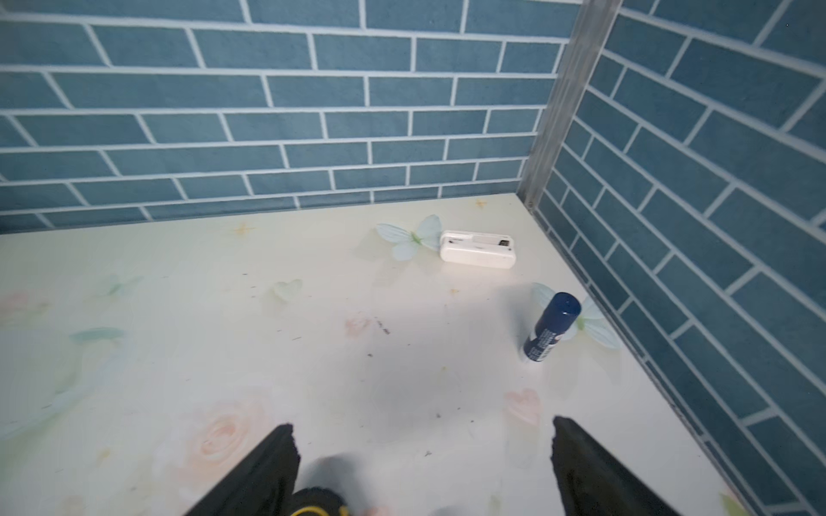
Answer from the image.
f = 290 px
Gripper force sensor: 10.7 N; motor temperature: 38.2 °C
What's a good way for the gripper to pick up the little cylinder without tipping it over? Grip it gently around its sides
Report fingertip-to-upright blue tube at pixel 551,329 range. Answer in inches. 8.7
Project the fingertip-to-white case at pixel 478,251 vector onto the approach axis: how long is it? Answer in inches. 12.1
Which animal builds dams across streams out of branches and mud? The beaver
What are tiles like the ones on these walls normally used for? They cover walls to protect them and make them easy to wipe clean.
Work out how far left or right the white case at pixel 478,251 is from the claw. Answer in inches. Use signs: + is right. 3.2
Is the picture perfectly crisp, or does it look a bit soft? A bit soft and blurry
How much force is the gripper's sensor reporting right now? 10.7 N
